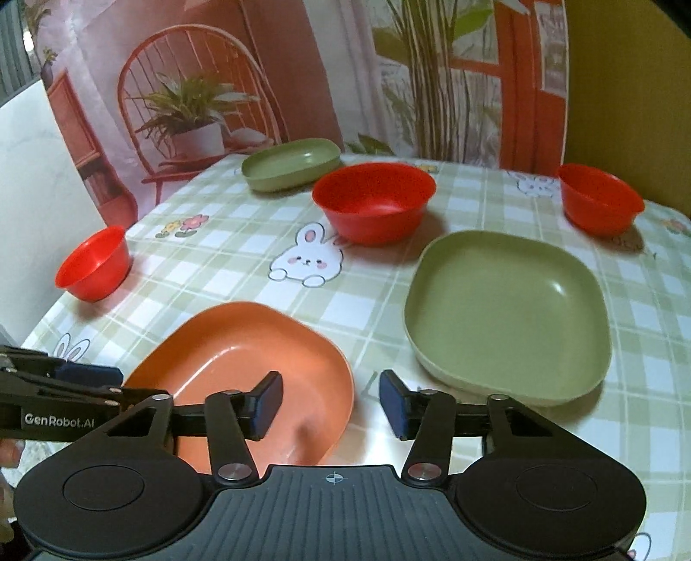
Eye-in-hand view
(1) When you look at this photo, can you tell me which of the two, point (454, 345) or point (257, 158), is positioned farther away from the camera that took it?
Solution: point (257, 158)
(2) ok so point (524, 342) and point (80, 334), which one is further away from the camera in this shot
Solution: point (80, 334)
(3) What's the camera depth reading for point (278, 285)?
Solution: about 0.287 meters
